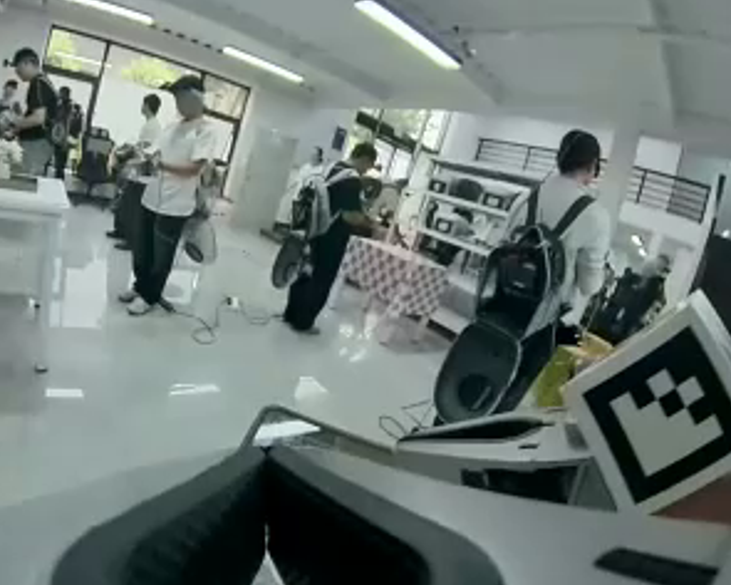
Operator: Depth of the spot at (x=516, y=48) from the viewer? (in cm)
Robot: 315.8cm
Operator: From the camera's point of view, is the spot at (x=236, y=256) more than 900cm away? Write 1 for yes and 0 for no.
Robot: 0
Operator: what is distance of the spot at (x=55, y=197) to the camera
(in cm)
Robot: 122.4cm
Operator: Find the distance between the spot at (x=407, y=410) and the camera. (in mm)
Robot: 2419mm
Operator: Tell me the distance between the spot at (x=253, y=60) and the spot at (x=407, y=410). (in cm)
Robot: 472.7cm
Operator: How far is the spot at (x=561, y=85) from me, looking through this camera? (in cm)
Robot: 359.9cm
